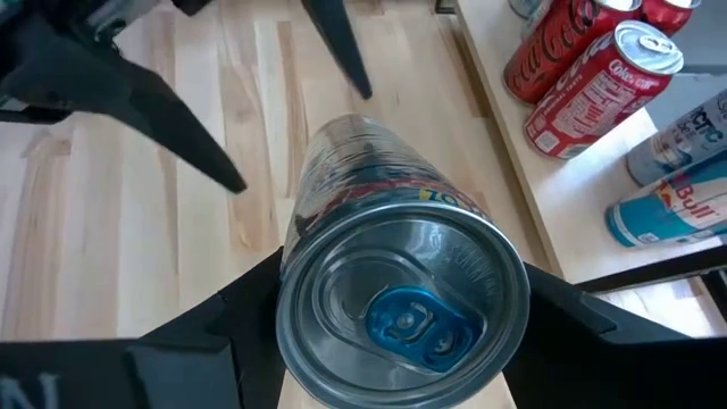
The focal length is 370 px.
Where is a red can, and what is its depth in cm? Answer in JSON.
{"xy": [625, 68], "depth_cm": 27.6}
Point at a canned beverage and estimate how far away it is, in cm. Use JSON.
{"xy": [670, 23], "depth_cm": 32.3}
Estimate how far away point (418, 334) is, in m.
0.075
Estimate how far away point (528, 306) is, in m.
0.075
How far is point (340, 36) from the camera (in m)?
0.139
